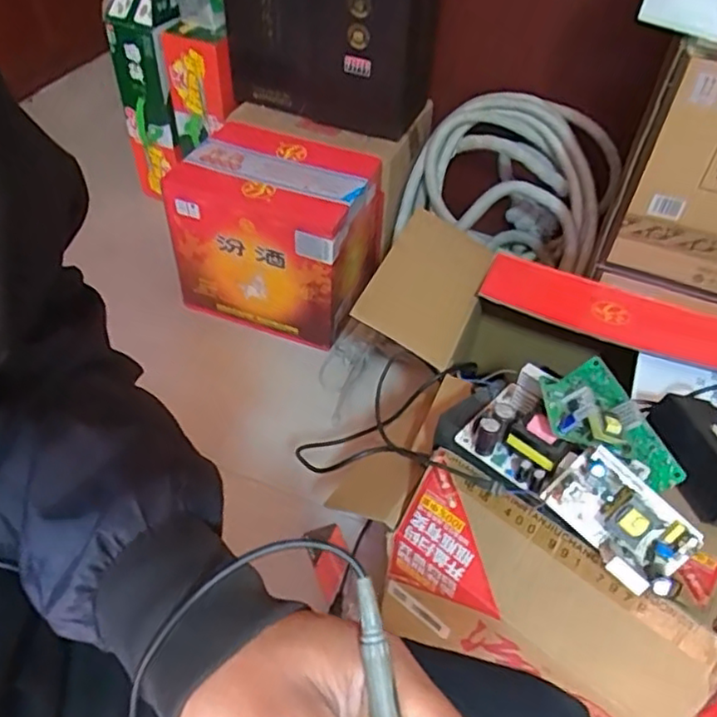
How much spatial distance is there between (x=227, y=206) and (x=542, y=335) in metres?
0.559

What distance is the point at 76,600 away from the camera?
0.876 feet

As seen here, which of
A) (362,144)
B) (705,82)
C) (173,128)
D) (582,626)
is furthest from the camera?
(173,128)

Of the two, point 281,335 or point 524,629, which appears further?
point 281,335

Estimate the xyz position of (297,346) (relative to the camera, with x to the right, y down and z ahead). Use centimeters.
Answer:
(-11.6, -2.2, 123.8)

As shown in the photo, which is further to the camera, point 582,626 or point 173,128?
point 173,128

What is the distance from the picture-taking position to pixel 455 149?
4.132 feet

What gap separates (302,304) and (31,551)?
3.003 feet

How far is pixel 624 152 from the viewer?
117.9 centimetres

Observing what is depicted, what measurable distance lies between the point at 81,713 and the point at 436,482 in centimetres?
37.3

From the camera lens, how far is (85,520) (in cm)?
27.6

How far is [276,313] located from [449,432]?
0.625 meters

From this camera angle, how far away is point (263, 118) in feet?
4.160

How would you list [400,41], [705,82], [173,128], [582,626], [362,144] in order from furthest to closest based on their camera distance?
[173,128], [362,144], [400,41], [705,82], [582,626]

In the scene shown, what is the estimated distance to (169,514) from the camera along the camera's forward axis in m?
0.283

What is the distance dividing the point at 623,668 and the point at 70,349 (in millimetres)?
524

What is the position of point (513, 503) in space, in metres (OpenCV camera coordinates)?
(0.147, 0.138, 0.609)

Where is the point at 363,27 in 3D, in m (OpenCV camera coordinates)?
(0.008, -0.538, 1.056)

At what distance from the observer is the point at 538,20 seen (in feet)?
3.720

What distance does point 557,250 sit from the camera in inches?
54.63

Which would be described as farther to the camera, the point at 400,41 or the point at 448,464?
the point at 400,41

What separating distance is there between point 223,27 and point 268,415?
2.344 feet

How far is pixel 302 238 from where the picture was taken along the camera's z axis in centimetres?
105.4
